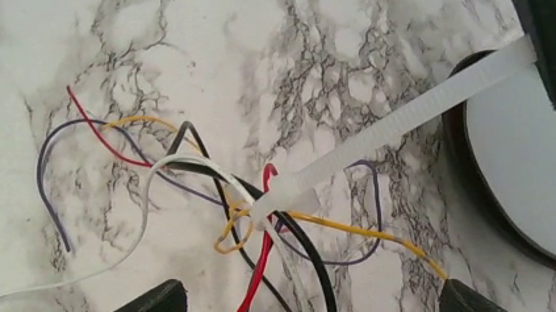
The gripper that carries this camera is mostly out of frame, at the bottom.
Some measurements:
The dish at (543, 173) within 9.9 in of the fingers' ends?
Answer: No
